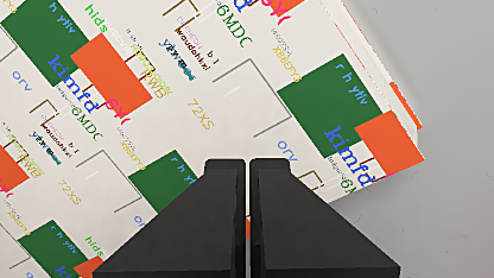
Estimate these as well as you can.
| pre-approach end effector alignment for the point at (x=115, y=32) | left by 51 millimeters, then up by 6 millimeters |
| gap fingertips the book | 110 millimeters |
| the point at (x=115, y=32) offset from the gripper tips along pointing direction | 99 millimeters |
